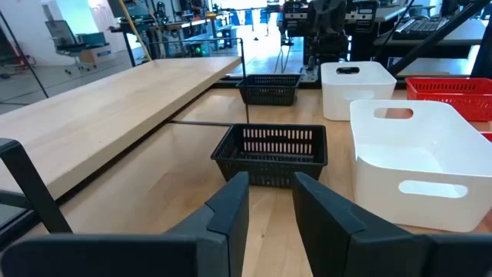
Pushing the white basket seen at (423, 172) to the black basket seen at (269, 150) moves it, in depth from the camera, farther
The black basket seen at (269, 150), compared to the white basket seen at (423, 172), appears on the left side in the image.
